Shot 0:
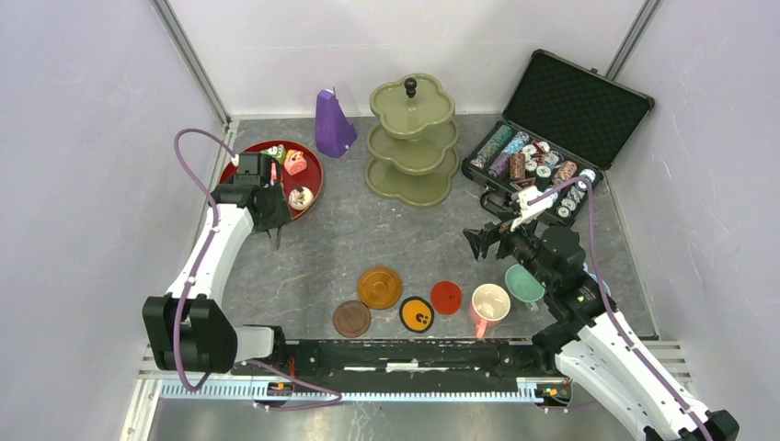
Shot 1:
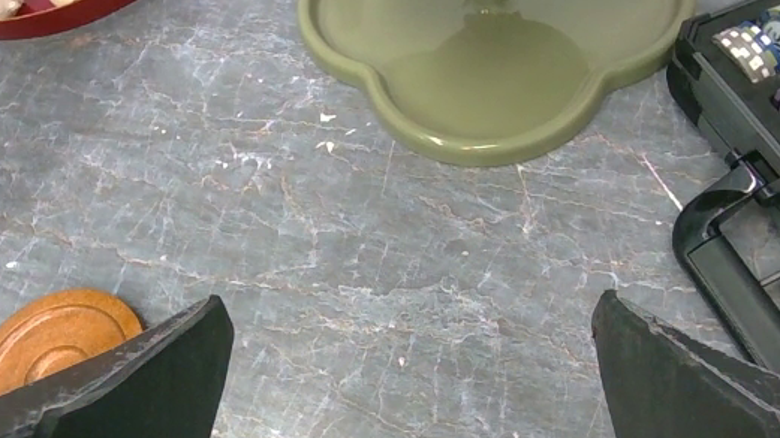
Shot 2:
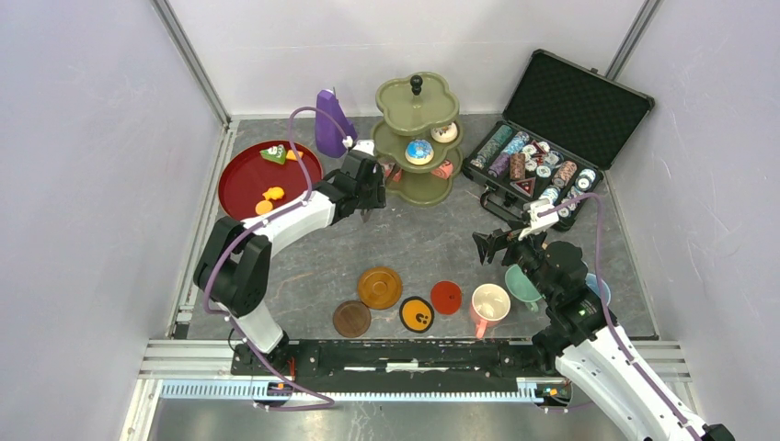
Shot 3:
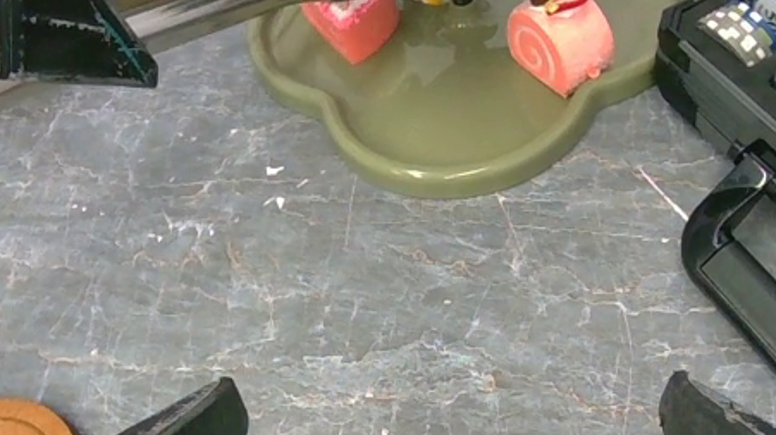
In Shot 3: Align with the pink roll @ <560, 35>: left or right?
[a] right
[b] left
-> a
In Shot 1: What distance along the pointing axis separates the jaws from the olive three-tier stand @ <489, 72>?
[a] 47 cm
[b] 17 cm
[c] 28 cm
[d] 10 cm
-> c
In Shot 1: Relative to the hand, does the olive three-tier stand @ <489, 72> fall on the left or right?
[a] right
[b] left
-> a
